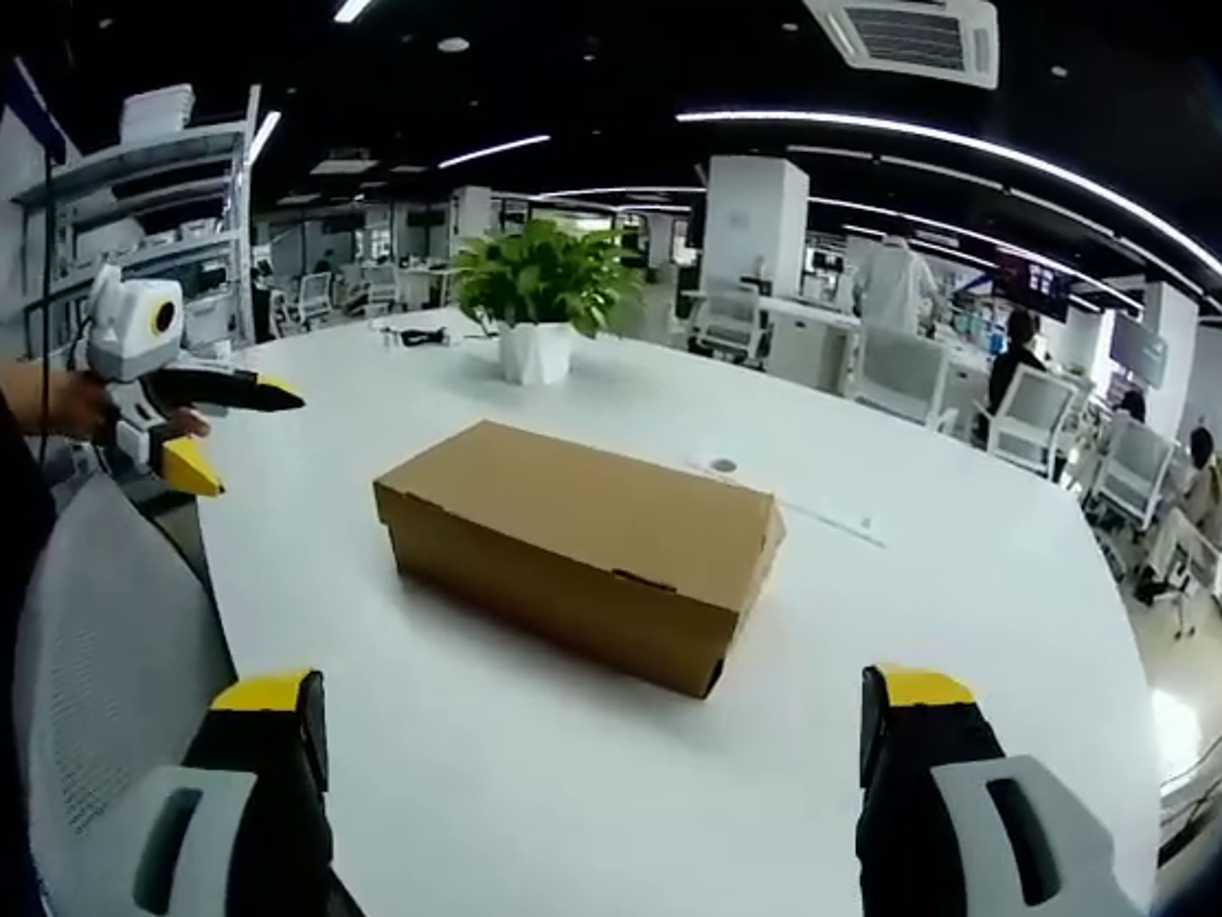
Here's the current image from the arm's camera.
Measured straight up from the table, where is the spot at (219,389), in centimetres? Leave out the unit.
19.2
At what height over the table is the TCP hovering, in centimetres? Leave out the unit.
16.5
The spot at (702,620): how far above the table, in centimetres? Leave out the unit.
7.7
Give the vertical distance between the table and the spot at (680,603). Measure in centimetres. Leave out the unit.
8.5
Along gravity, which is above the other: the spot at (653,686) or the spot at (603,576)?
spot at (603,576)
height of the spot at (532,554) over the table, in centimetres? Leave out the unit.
8.2
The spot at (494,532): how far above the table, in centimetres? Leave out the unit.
8.8
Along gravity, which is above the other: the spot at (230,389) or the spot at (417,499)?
spot at (230,389)
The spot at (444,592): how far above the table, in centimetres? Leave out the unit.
0.0
